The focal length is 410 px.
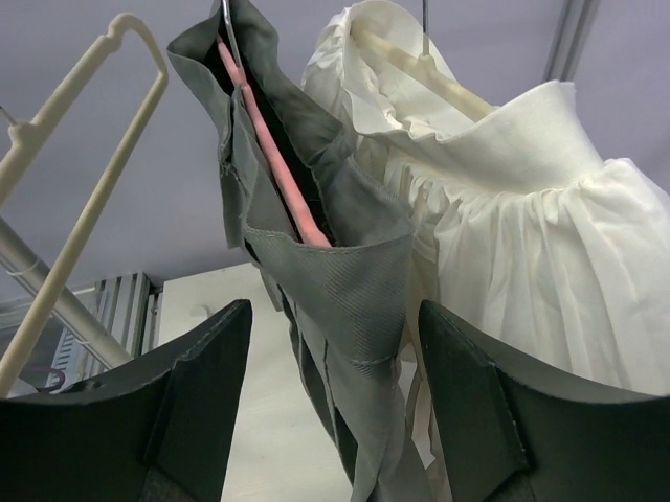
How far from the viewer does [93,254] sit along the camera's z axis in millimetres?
709

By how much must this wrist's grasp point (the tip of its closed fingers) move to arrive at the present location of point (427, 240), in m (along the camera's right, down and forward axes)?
(0.048, -0.027, 0.064)

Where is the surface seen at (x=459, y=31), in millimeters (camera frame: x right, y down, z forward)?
(158, -295, 535)

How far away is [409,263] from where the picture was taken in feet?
0.43

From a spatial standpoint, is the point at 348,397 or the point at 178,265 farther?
the point at 178,265

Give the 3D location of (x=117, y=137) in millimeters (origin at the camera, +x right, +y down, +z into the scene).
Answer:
(-302, -161, 554)

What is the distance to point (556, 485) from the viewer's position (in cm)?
6.3

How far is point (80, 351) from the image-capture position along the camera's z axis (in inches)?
25.84

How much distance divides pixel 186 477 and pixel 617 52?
62.8 centimetres

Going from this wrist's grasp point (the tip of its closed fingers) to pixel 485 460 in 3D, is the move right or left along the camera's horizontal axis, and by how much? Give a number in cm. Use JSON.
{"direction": "right", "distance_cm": 3.3}

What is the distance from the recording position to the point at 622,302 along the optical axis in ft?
0.44

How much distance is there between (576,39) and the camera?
545 millimetres

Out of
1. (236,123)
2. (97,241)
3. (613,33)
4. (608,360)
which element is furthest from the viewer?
(97,241)

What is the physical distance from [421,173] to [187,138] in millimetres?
450

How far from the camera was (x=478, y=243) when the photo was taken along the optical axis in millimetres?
181

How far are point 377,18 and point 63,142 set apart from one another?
0.48 m

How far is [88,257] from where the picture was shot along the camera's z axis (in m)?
0.71

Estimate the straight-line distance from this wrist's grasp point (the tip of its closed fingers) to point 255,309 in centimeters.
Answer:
55.0

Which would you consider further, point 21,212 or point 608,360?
point 21,212

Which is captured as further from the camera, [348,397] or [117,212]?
[117,212]

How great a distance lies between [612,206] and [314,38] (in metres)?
0.46

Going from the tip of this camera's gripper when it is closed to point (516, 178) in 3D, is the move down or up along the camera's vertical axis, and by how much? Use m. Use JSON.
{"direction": "up", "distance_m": 0.050}

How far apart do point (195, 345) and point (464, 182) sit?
0.14m

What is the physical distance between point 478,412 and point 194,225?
0.68m

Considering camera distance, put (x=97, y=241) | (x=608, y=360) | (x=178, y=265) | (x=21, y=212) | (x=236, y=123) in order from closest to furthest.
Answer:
(x=608, y=360) < (x=236, y=123) < (x=21, y=212) < (x=97, y=241) < (x=178, y=265)

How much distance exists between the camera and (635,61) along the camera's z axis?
472 mm

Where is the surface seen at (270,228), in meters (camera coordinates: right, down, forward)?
(-0.025, -0.010, 0.148)
